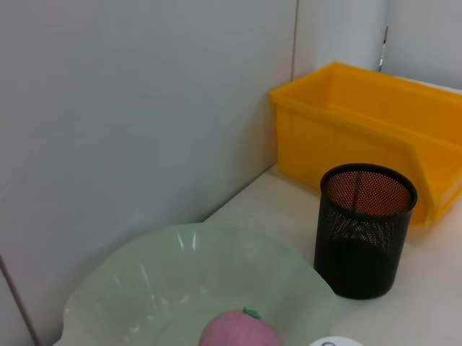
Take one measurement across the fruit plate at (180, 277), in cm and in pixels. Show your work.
Actual size ≈ 20.4 cm
Edges: (81, 284), (326, 284)
Size in pixels = 326 - 81 = 245 px
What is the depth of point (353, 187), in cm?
43.7
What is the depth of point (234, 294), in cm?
42.1
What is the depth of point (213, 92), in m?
0.453
